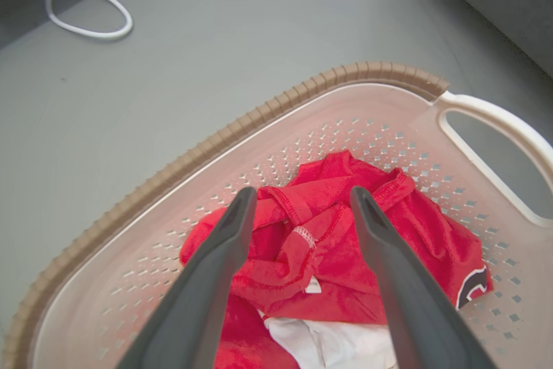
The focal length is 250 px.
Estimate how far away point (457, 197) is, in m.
0.201
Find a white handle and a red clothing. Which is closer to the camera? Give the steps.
White handle: pixel (466, 104), depth ≈ 15.1 cm
Red clothing: pixel (304, 240), depth ≈ 19.5 cm
Depths: 15.1 < 19.5
Answer: white handle
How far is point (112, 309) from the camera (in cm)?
16.2
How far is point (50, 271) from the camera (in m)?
0.125
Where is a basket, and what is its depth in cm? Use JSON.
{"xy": [370, 108], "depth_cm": 19.3}
